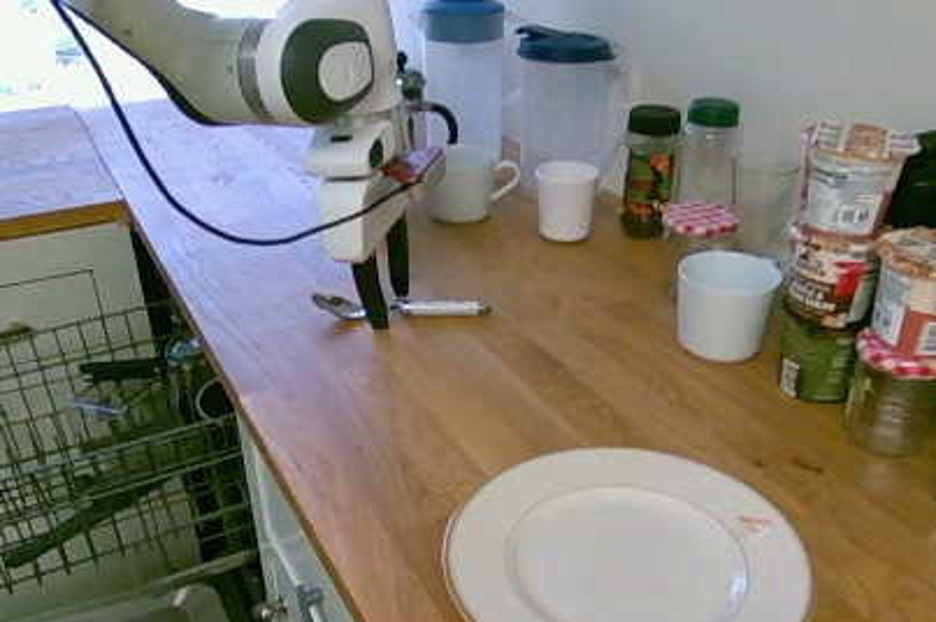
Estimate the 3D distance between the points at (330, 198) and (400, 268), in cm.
18.5
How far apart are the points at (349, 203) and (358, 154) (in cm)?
4.4
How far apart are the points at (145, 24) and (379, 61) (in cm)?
20.2
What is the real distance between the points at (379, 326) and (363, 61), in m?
0.273
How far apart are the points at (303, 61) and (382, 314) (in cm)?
27.9
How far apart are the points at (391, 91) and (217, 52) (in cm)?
16.3
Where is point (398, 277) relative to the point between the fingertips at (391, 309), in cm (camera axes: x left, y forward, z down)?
-0.6, 2.3, -3.9
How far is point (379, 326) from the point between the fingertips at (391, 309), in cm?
4.7
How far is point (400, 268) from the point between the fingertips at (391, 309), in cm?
5.2
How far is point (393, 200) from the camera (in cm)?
91.9
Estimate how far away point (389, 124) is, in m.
0.843
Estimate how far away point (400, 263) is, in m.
0.995
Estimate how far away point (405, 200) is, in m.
0.954
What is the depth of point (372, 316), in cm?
93.4
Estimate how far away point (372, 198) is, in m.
0.870
